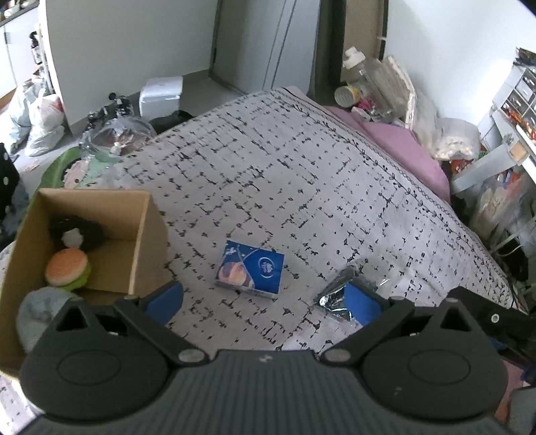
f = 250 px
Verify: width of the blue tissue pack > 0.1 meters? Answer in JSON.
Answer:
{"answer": false}
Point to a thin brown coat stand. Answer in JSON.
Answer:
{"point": null}
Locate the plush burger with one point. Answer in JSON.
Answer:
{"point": [69, 268]}
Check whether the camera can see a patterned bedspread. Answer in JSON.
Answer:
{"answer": true}
